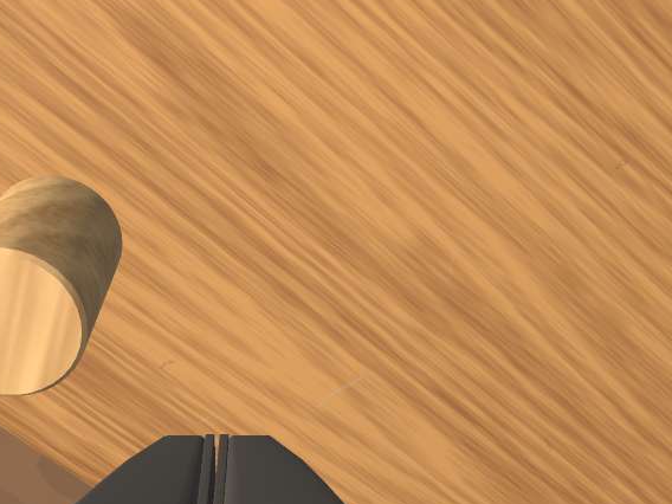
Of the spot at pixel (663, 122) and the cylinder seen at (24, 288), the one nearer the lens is the cylinder seen at (24, 288).
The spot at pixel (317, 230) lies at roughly 21.9 cm from the camera.
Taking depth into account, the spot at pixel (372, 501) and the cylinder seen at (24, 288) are 12.9 cm apart.
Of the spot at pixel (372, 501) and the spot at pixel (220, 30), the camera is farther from the spot at pixel (372, 501).
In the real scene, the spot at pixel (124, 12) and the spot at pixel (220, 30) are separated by 2.2 cm, point to point.
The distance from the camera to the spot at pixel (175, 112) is 20.5 cm.
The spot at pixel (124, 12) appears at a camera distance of 19.5 cm.
